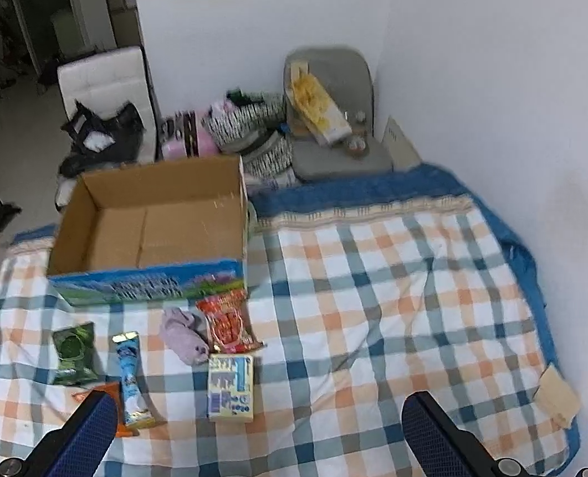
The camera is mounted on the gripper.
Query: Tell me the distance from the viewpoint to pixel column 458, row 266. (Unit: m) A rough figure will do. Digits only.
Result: 0.67
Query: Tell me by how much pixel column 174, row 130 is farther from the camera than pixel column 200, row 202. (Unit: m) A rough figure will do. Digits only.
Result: 0.64
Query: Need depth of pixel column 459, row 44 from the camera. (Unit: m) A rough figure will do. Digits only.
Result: 0.84
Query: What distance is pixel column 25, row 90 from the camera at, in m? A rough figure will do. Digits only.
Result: 2.99
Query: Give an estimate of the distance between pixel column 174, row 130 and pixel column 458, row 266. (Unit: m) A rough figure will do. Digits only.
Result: 1.23
